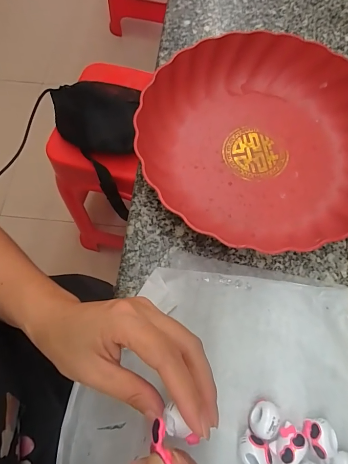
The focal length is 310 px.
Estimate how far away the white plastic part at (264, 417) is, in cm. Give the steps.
Endpoints: (264, 400), (264, 440)
Real span ~ 3.1 cm
Span in the image = 440 - 400 = 40 px
Distance = focal length * real span / span in the image = 310 * 3.1 / 40 = 24.0 cm
